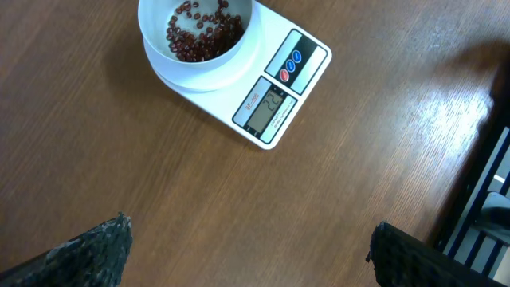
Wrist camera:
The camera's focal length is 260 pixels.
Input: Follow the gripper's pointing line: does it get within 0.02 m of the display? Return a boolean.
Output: False
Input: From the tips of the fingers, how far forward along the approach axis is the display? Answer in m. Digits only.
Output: 0.234
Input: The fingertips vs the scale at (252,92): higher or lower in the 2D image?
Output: Lower
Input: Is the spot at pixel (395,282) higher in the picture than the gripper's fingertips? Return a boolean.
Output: False
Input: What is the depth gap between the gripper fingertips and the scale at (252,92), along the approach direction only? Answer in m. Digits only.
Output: 0.244
